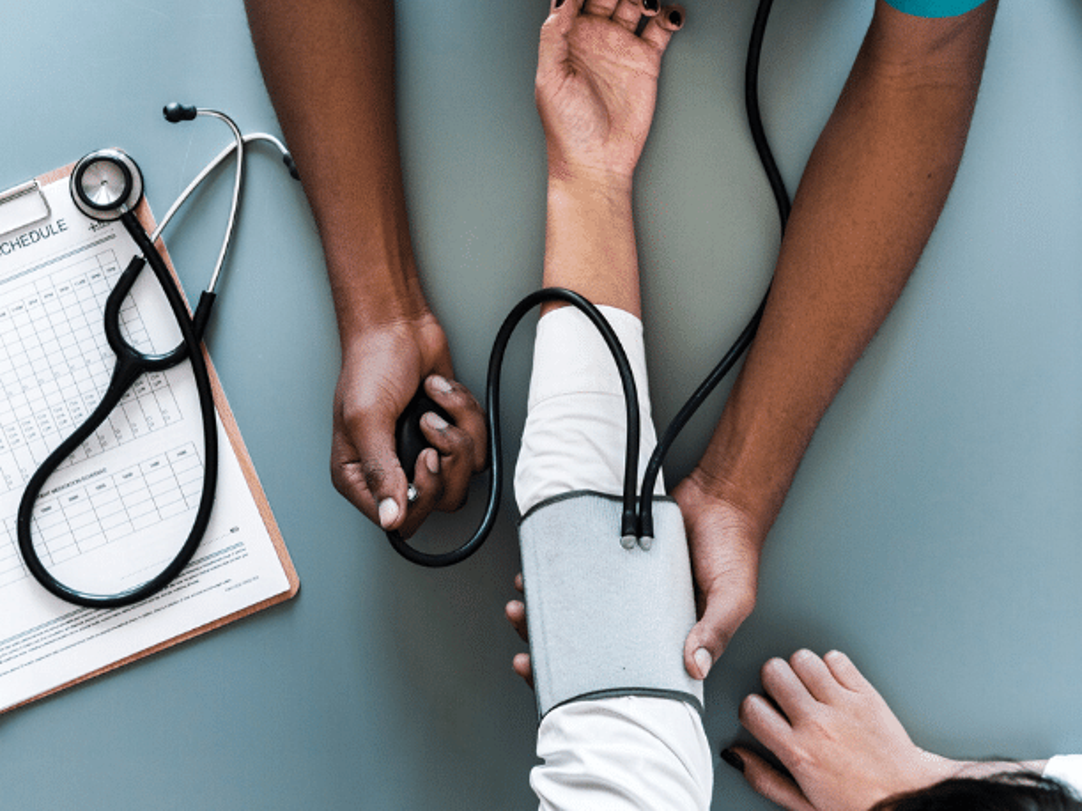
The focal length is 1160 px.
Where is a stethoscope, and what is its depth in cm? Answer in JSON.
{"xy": [117, 202], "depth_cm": 83.0}
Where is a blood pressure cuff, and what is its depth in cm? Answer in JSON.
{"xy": [606, 602], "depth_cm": 66.3}
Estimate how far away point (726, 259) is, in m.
0.832
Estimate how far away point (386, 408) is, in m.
0.778
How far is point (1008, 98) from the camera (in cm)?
83.6
